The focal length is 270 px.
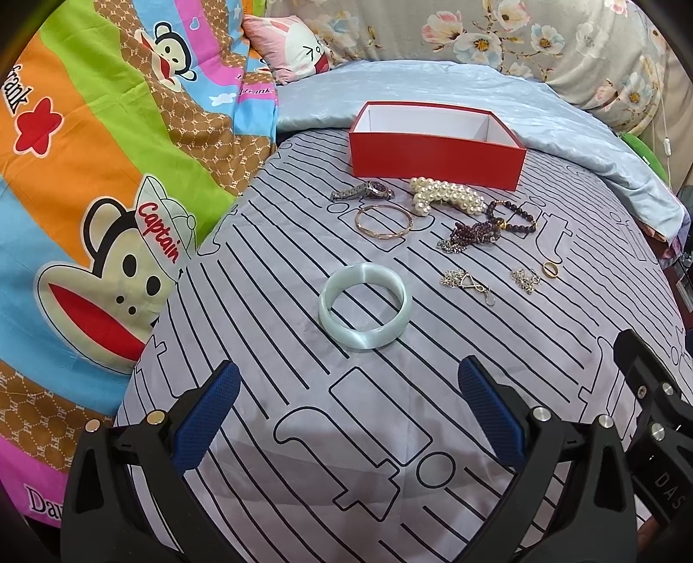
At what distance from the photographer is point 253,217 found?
30.3cm

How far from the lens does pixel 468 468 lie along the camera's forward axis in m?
0.13

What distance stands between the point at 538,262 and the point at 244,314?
292mm

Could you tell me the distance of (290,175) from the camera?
35.9 cm

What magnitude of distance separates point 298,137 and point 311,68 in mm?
637

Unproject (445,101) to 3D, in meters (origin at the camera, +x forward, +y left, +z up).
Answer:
(0.475, -0.226, 0.407)

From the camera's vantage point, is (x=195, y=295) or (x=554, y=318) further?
(x=195, y=295)

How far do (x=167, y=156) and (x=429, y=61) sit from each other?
113.4cm

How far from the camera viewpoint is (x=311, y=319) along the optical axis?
0.21 metres

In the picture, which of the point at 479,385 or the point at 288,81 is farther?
the point at 288,81

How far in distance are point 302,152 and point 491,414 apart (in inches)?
17.82

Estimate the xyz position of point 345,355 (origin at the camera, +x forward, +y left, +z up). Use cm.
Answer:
(19.2, 0.0, -5.5)

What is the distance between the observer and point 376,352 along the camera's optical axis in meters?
0.19

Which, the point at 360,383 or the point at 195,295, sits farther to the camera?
the point at 195,295

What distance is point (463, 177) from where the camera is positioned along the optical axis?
304mm

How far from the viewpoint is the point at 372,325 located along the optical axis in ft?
0.68

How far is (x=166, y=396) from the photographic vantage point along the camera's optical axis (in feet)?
0.57

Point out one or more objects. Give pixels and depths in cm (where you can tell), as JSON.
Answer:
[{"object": "bed", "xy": [269, 277], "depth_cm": 24.4}, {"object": "thin gold bracelet", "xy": [383, 222]}]
